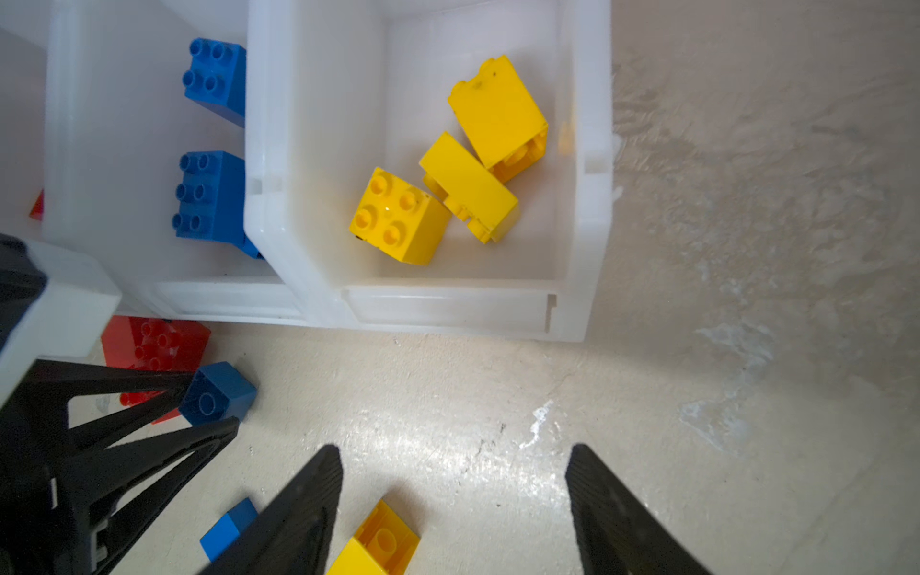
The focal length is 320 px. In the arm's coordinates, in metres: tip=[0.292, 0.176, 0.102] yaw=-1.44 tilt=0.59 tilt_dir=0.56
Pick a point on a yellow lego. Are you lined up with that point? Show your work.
Yellow lego: pixel (400, 220)
Where the gripper would land: (493, 390)
Offset right in the image ≈ -0.035 m
Offset up in the image ≈ 0.079 m
Image right, in the arm's axes = (cos(yaw), sin(yaw)) = (cos(-1.44), sin(-1.44)) = (0.130, -0.991)
Image up, in the arm's axes = (-sin(yaw), cos(yaw)) = (0.991, 0.130)
Move = offset right * image right + offset up * image up = -0.035 * (0.130, -0.991) + 0.079 * (0.991, 0.130) = (0.074, 0.045) m
New position = tip + move = (0.292, 0.176) + (0.074, 0.045) = (0.366, 0.221) m
Length of the move = sqrt(0.074^2 + 0.045^2) = 0.087 m
Lined up (within 0.02 m)? 0.087 >= 0.02, so no
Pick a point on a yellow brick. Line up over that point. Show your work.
Yellow brick: pixel (461, 182)
Where the gripper would land: (493, 390)
Offset right in the image ≈ -0.009 m
Offset up in the image ≈ 0.096 m
Image right, in the arm's axes = (cos(yaw), sin(yaw)) = (cos(-1.44), sin(-1.44)) = (0.130, -0.991)
Image up, in the arm's axes = (-sin(yaw), cos(yaw)) = (0.991, 0.130)
Move = offset right * image right + offset up * image up = -0.009 * (0.130, -0.991) + 0.096 * (0.991, 0.130) = (0.094, 0.021) m
New position = tip + move = (0.292, 0.176) + (0.094, 0.021) = (0.386, 0.197) m
Length of the move = sqrt(0.094^2 + 0.021^2) = 0.096 m
Already lined up (within 0.02 m)? 0.096 >= 0.02, so no
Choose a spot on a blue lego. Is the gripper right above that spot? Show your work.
Blue lego: pixel (215, 76)
Where the gripper would land: (493, 390)
Offset right in the image ≈ -0.140 m
Offset up in the image ≈ 0.159 m
Image right, in the arm's axes = (cos(yaw), sin(yaw)) = (cos(-1.44), sin(-1.44)) = (0.130, -0.991)
Image up, in the arm's axes = (-sin(yaw), cos(yaw)) = (0.991, 0.130)
Move = offset right * image right + offset up * image up = -0.140 * (0.130, -0.991) + 0.159 * (0.991, 0.130) = (0.139, 0.159) m
New position = tip + move = (0.292, 0.176) + (0.139, 0.159) = (0.431, 0.335) m
Length of the move = sqrt(0.139^2 + 0.159^2) = 0.211 m
Lined up (within 0.02 m)? 0.211 >= 0.02, so no
